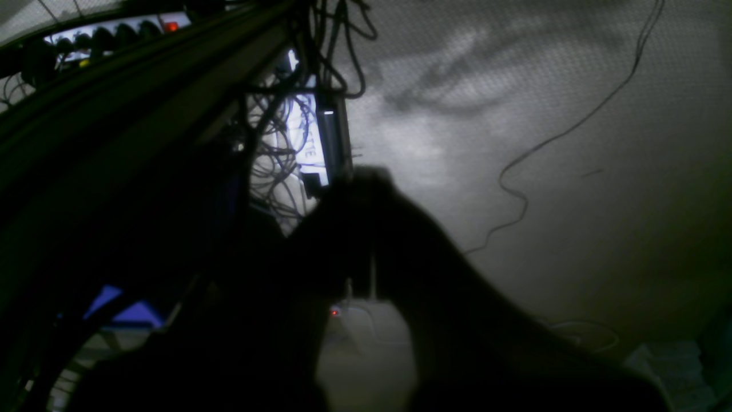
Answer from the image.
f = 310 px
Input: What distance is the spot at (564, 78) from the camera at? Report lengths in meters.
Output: 0.567 meters
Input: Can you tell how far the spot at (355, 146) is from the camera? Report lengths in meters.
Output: 0.670 meters
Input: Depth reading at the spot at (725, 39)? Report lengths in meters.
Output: 0.509 meters
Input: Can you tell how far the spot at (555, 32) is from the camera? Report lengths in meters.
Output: 0.519 meters
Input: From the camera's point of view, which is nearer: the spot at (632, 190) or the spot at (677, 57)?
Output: the spot at (677, 57)
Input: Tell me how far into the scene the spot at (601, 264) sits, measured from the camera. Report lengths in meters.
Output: 0.867 meters
